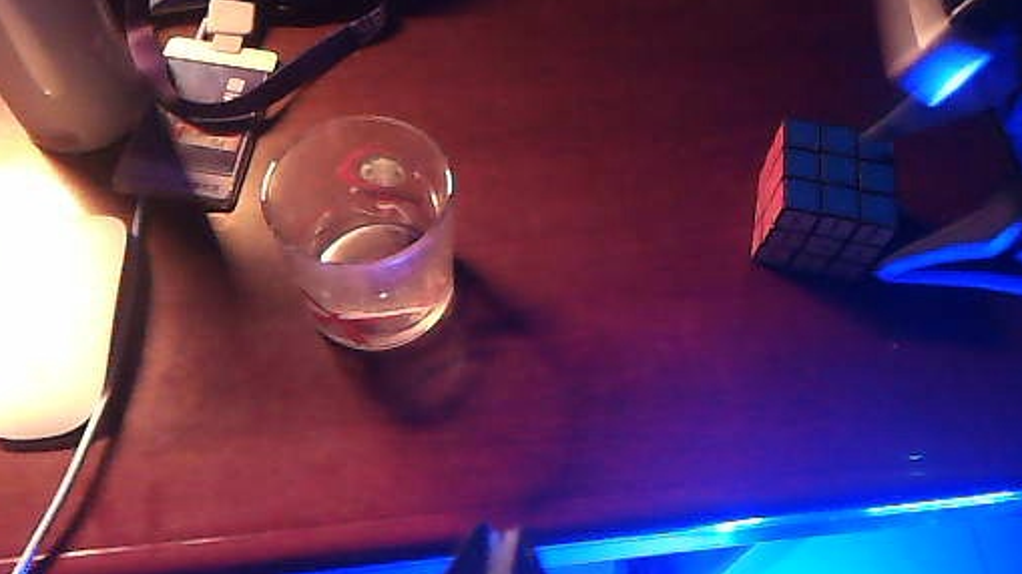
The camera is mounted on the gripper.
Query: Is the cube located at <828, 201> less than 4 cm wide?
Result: Nope
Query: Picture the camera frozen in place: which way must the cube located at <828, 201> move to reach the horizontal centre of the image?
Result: Left
